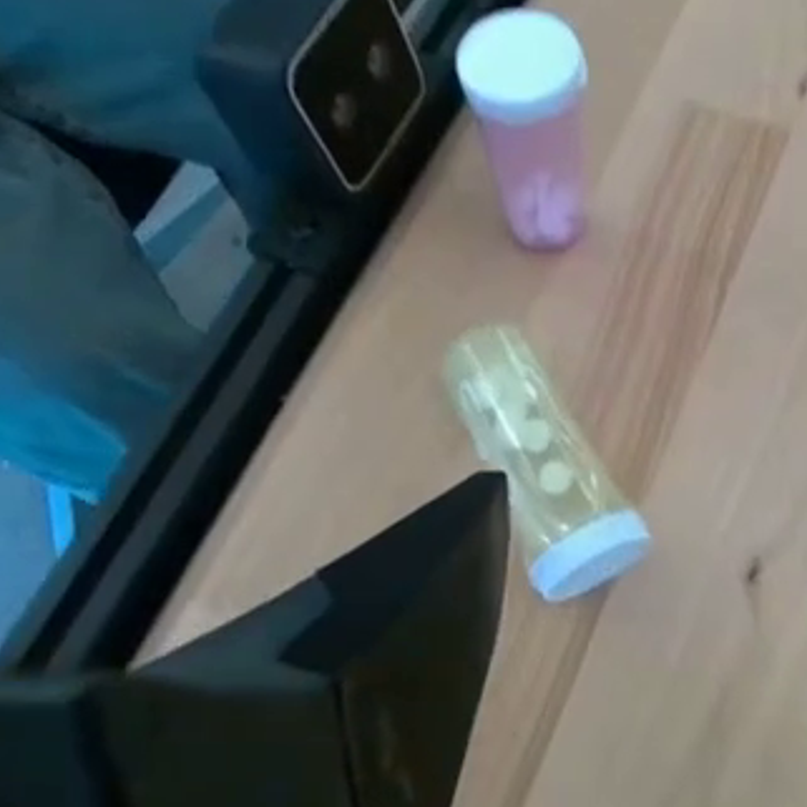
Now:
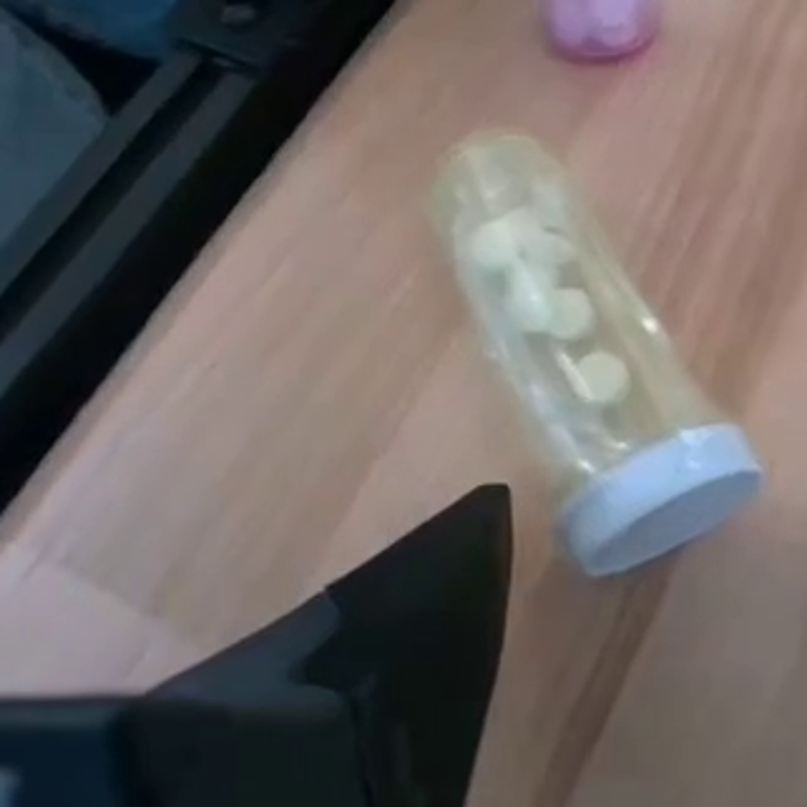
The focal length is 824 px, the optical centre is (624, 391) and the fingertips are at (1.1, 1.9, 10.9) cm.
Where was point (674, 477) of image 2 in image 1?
[598, 543]
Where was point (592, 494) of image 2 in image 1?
[548, 555]
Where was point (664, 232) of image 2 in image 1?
[594, 374]
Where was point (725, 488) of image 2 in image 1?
[629, 549]
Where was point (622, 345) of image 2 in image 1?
[568, 456]
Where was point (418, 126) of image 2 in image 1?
[427, 304]
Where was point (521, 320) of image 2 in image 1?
[502, 442]
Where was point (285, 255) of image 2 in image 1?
[347, 400]
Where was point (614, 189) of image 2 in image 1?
[559, 344]
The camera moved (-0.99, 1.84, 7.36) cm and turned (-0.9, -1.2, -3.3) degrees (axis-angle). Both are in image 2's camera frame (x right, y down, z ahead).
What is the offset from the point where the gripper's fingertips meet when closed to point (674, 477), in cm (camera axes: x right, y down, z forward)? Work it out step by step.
Same point in image 1: (598, 543)
Lens distortion: small
Without the rotation = (598, 543) rotated by (0.9, 1.2, 3.3) degrees = (607, 528)
Shift in x = 607 - 674 = -67 px
Pixels from centre = 607 - 624 = -17 px
Depth = (focal length × move right - pixels from centre × move ahead) / shift = (824 × (-0.99) - (-17) × 7.36) / (-67) = (-815.76 - (-125.12)) / (-67) = -690.64 / (-67) = 10.3 cm
Right of the camera = (x - centre x) × depth / focal length = (674 - 624) × 10.3 / 824 = 0.6 cm
Down from the camera = (y - centre y) × depth / focal length = (477 - 391) × 10.3 / 824 = 1.1 cm
Offset = (right, down, depth) - fingertips = (0.6, 1.1, 10.3) - (1.1, 1.9, 10.9) = (-0.5, -0.8, -0.6) cm
Would the fingertips close on that exact spot? yes
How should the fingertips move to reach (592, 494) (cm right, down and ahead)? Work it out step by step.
Same point in image 1: (548, 555)
Lens distortion: small
Without the rotation = (548, 555) rotated by (0.9, 1.2, 3.3) degrees = (557, 537)
Shift in y = 537 - 494 = 43 px
Pixels from centre = 537 - 391 = 146 px
Depth = (focal length × move down - pixels from centre × move ahead) / shift = (824 × 1.84 - 146 × 7.36) / 43 = (1516.16 - 1074.56) / 43 = 441.6 / 43 = 10.3 cm
Right of the camera = (x - centre x) × depth / focal length = (592 - 624) × 10.3 / 824 = -0.4 cm
Down from the camera = (y - centre y) × depth / focal length = (494 - 391) × 10.3 / 824 = 1.3 cm
Offset = (right, down, depth) - fingertips = (-0.4, 1.3, 10.3) - (1.1, 1.9, 10.9) = (-1.5, -0.6, -0.6) cm
Would the fingertips close on that exact spot? yes
